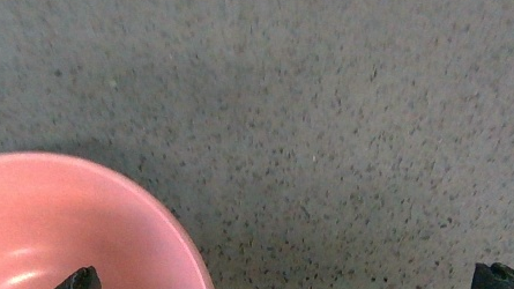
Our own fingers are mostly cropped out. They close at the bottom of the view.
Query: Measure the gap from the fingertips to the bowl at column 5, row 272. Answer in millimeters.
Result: approx 136 millimetres
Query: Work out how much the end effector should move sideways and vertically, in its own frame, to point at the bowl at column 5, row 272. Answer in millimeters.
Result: left: 103 millimetres, down: 60 millimetres
